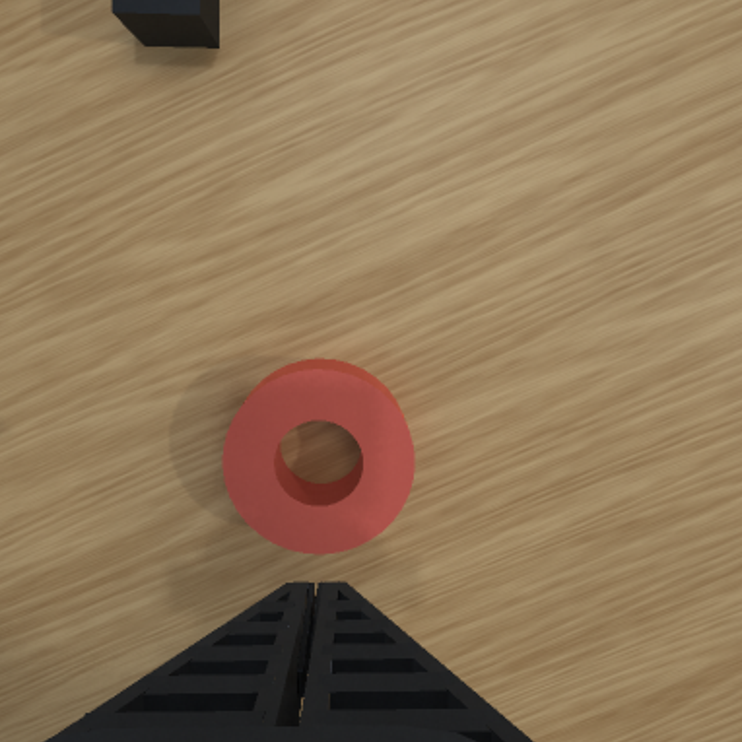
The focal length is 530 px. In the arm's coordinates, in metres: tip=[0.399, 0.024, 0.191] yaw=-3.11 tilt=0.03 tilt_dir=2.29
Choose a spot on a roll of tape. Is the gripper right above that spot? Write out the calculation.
Roll of tape: at (305, 502)
Spot straight below the gripper: (328, 438)
Gap right in the image ≈ -0.009 m
Gap up in the image ≈ -0.018 m
Image right, in the arm's axes = (cos(yaw), sin(yaw)) = (cos(-3.11), sin(-3.11)) = (-1.000, -0.032)
Image up, in the arm's axes = (-sin(yaw), cos(yaw)) = (0.032, -1.000)
Move = gap right * image right + gap up * image up = -0.009 * (-1.000, -0.032) + (-0.018) * (0.032, -1.000) = (0.008, 0.018) m
Goal = tip + move = (0.399, 0.024) + (0.008, 0.018) = (0.407, 0.042) m
Length of the move = sqrt(0.008^2 + 0.018^2) = 0.01970 m
Lined up (within 0.02 m)? 0.01970 < 0.02, so yes
